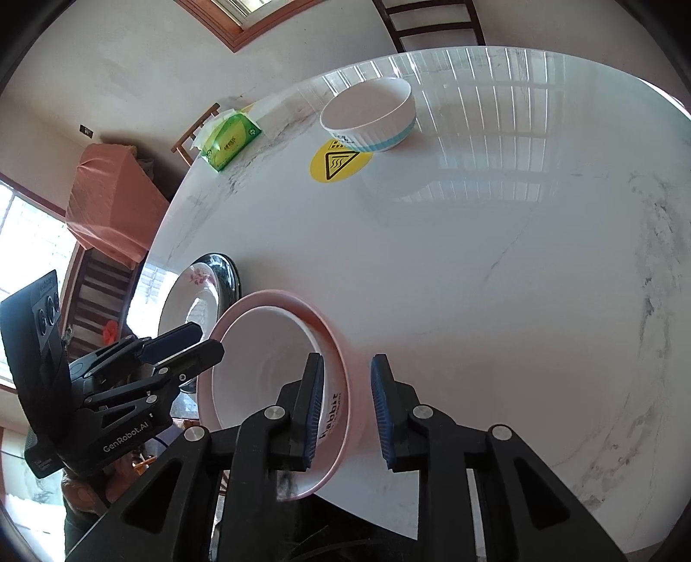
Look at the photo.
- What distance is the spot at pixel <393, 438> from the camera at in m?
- about 0.072 meters
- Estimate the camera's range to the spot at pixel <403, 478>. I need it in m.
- about 0.174 meters
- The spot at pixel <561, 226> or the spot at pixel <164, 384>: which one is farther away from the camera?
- the spot at pixel <561, 226>
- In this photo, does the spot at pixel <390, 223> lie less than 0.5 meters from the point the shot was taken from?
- yes
